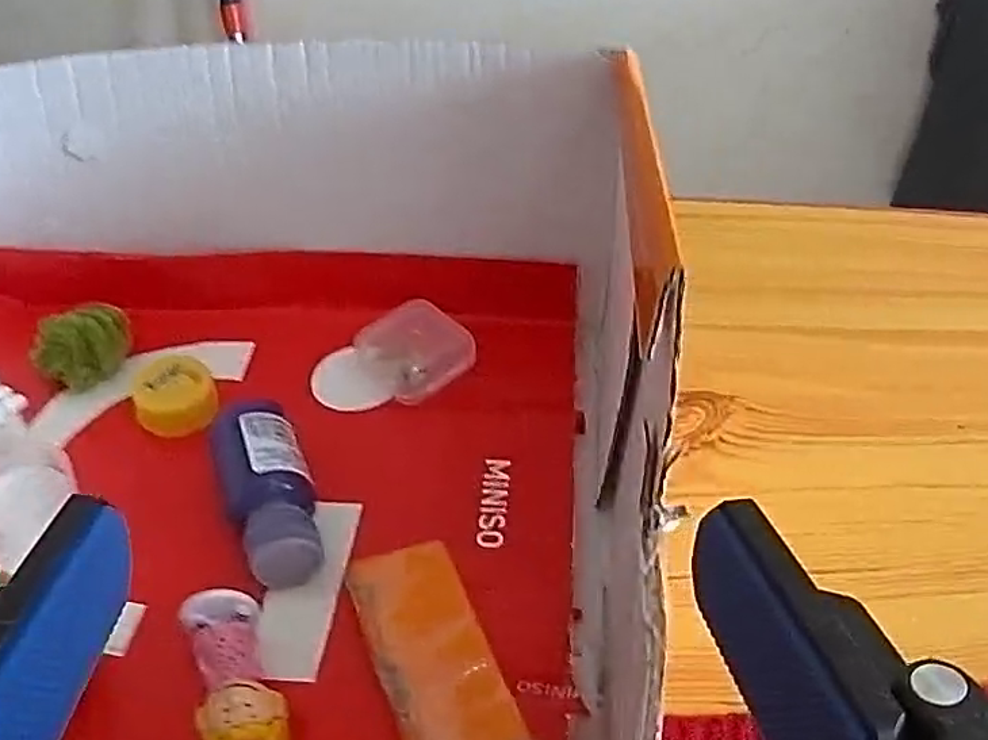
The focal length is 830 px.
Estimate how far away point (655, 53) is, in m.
1.096
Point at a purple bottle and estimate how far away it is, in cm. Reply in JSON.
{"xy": [265, 482], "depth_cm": 23.0}
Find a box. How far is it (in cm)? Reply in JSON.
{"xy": [303, 152], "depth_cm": 28.8}
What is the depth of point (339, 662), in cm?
20.9
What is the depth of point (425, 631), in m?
0.204
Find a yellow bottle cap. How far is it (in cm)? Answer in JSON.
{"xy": [176, 395], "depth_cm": 28.1}
